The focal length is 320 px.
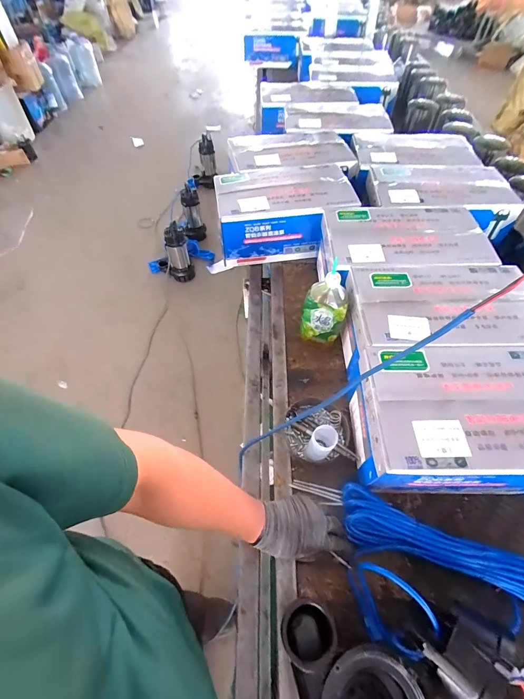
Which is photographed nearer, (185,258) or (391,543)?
(391,543)

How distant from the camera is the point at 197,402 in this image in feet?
5.540

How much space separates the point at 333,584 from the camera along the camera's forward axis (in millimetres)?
557

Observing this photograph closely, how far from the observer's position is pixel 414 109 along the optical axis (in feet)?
4.440

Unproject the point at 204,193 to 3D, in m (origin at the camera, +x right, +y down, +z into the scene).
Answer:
(-0.424, -1.156, 2.389)

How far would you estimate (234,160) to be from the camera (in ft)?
3.642

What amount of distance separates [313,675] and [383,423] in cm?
35.8

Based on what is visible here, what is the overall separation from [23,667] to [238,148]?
4.082 ft

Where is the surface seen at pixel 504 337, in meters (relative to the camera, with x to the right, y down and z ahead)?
(0.481, -0.024, 0.638)

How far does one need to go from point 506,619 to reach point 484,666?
0.167m

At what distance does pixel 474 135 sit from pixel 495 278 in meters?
0.815

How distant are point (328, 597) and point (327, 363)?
467 mm

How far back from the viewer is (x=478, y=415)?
54.7 centimetres

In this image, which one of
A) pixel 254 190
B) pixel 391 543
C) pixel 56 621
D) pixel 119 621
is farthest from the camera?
pixel 254 190

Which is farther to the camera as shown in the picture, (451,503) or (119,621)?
(451,503)

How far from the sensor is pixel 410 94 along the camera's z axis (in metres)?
1.629

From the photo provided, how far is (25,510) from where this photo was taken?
7.27 inches

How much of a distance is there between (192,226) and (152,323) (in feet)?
2.437

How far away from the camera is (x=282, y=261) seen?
101.1cm

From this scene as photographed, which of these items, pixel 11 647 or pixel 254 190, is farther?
pixel 254 190

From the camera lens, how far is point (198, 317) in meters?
1.942

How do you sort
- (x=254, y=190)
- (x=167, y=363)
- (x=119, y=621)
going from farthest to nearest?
1. (x=167, y=363)
2. (x=254, y=190)
3. (x=119, y=621)

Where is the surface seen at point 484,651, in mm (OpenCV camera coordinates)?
(291, 396, 422)
